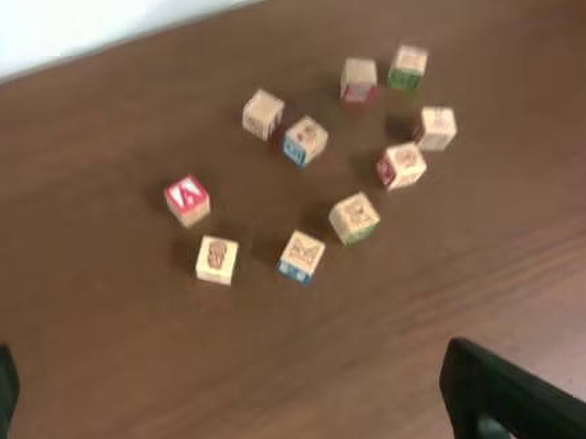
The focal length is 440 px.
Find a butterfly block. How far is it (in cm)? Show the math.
Position in the image: (303, 251)
Endpoints: (291, 277), (310, 238)
Apparent span = √((310 - 291)² + (277 - 238)²) = 43 px
Real span ≈ 3.9 cm
Distance = focal length × real span / apparent span = 440 × 3.9 / 43 = 39.9 cm
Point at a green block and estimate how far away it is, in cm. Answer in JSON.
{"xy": [405, 79], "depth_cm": 47.8}
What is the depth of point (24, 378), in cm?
35.7
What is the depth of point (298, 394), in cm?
35.3
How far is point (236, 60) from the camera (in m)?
0.51
